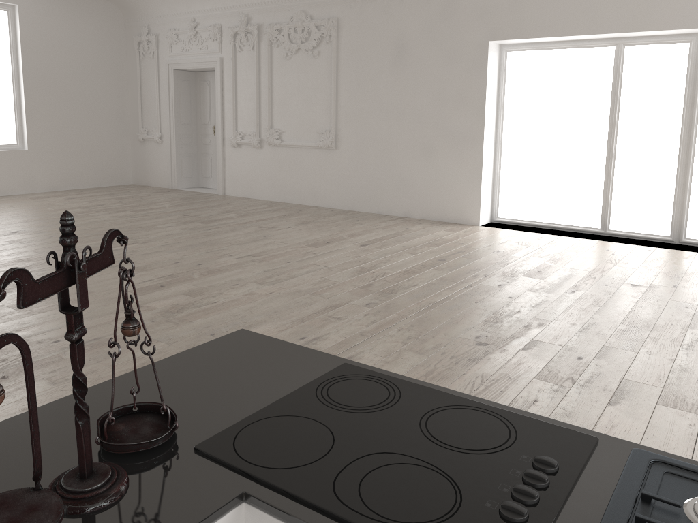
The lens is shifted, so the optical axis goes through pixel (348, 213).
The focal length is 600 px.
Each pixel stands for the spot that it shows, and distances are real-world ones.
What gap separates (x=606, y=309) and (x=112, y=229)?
4.68 m

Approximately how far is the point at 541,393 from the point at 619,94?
223 inches

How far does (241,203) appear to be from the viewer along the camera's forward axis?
10.6m

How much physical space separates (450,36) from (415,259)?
3.74m

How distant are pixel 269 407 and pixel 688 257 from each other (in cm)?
688

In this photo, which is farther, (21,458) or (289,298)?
(289,298)

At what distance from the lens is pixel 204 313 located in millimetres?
4675

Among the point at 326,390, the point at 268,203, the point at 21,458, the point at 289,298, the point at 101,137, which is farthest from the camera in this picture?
the point at 101,137

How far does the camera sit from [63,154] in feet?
39.1

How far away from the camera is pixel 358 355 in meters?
3.89

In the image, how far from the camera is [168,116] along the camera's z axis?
12248 millimetres

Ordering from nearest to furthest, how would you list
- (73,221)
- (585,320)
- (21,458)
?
(73,221) → (21,458) → (585,320)

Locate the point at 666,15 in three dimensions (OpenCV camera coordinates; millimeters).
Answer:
(3715, -2321, 7056)

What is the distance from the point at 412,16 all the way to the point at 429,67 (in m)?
0.82

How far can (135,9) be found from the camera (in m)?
12.4

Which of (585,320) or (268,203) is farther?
(268,203)

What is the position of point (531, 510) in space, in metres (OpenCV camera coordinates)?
(0.30, 0.48, 0.98)

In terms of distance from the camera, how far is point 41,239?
24.0 feet

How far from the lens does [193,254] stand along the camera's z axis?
21.9ft

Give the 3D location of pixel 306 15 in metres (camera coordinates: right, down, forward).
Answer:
(-0.71, -3.30, 10.02)

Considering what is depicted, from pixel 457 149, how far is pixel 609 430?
611 cm

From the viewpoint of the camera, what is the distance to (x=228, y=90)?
11.3 metres

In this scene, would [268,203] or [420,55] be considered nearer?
[420,55]
